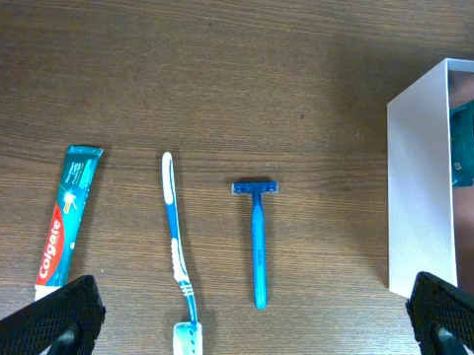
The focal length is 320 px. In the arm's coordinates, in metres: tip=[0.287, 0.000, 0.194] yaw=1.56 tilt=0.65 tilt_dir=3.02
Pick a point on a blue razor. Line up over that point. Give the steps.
Blue razor: pixel (256, 188)
Spot straight below the gripper: (238, 257)
Gap right in the picture ≈ 0.014 m
Gap up in the picture ≈ 0.062 m
Picture right, in the arm's axes = (cos(yaw), sin(yaw)) = (cos(1.56), sin(1.56)) = (0.011, 1.000)
Picture up, in the arm's axes = (-sin(yaw), cos(yaw)) = (-1.000, 0.011)
Move = gap right × picture right + gap up × picture up = 0.014 × (0.011, 1.000) + 0.062 × (-1.000, 0.011) = (-0.062, 0.015) m
Goal = tip + move = (0.287, 0.000) + (-0.062, 0.015) = (0.225, 0.015) m
Length of the move = √((-0.062)² + 0.015²) = 0.064 m
Lined up before the move (within 0.02 m)? 0.064 ≥ 0.02, so no
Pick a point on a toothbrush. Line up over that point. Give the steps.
Toothbrush: pixel (189, 330)
Spot straight below the gripper: (238, 257)
Gap right in the picture ≈ -0.041 m
Gap up in the picture ≈ -0.061 m
Picture right, in the arm's axes = (cos(yaw), sin(yaw)) = (cos(1.56), sin(1.56)) = (0.011, 1.000)
Picture up, in the arm's axes = (-sin(yaw), cos(yaw)) = (-1.000, 0.011)
Move = gap right × picture right + gap up × picture up = -0.041 × (0.011, 1.000) + (-0.061) × (-1.000, 0.011) = (0.061, -0.042) m
Goal = tip + move = (0.287, 0.000) + (0.061, -0.042) = (0.348, -0.042) m
Length of the move = √(0.061² + (-0.042)²) = 0.074 m
Lined up before the move (within 0.02 m)? 0.074 ≥ 0.02, so no
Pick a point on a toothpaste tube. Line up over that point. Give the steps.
Toothpaste tube: pixel (83, 156)
Spot straight below the gripper: (238, 257)
Gap right in the picture ≈ -0.143 m
Gap up in the picture ≈ 0.088 m
Picture right, in the arm's axes = (cos(yaw), sin(yaw)) = (cos(1.56), sin(1.56)) = (0.011, 1.000)
Picture up, in the arm's axes = (-sin(yaw), cos(yaw)) = (-1.000, 0.011)
Move = gap right × picture right + gap up × picture up = -0.143 × (0.011, 1.000) + 0.088 × (-1.000, 0.011) = (-0.090, -0.142) m
Goal = tip + move = (0.287, 0.000) + (-0.090, -0.142) = (0.197, -0.142) m
Length of the move = √((-0.090)² + (-0.142)²) = 0.168 m
Lined up before the move (within 0.02 m)? 0.168 ≥ 0.02, so no
